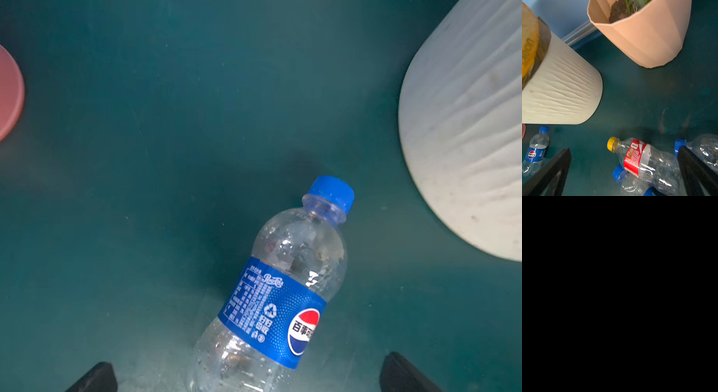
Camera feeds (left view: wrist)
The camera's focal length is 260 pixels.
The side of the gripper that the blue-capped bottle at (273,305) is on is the right.
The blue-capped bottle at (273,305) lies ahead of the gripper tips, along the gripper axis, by 5.0 cm.
